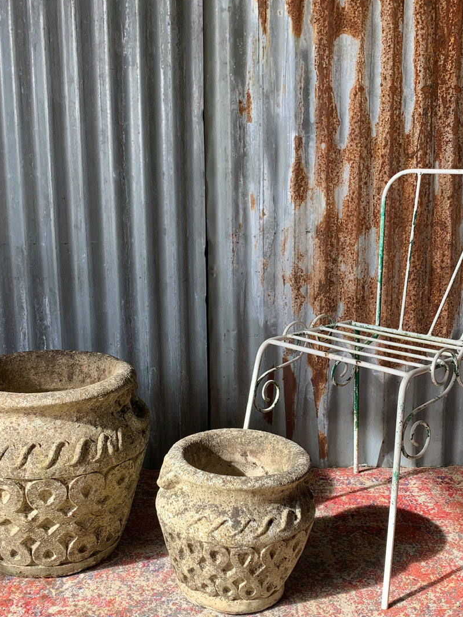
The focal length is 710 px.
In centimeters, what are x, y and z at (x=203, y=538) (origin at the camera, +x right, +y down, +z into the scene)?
(-8, 68, 206)

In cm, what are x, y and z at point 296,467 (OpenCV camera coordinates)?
(20, 50, 220)

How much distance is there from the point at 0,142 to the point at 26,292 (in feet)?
2.10

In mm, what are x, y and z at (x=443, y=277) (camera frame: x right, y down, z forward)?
(948, -136, 3200)

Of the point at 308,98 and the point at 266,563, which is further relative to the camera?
the point at 308,98

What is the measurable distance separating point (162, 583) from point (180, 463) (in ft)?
1.56

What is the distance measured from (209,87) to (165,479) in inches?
67.4

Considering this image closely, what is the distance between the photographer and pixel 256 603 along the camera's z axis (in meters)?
2.16

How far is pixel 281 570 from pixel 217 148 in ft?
5.89

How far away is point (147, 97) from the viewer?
3042 mm

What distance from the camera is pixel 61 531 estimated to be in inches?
90.8

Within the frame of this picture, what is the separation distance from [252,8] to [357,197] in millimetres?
891

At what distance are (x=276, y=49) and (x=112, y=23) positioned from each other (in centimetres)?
68

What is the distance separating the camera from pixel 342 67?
306 centimetres

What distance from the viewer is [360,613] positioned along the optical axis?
85.9 inches

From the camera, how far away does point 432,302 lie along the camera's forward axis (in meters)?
3.21

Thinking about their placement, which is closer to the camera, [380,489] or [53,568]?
[53,568]

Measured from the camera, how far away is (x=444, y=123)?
309 cm

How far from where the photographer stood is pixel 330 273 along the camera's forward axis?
10.4 ft

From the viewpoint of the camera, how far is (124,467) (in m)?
2.40

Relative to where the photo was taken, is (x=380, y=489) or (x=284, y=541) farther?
(x=380, y=489)
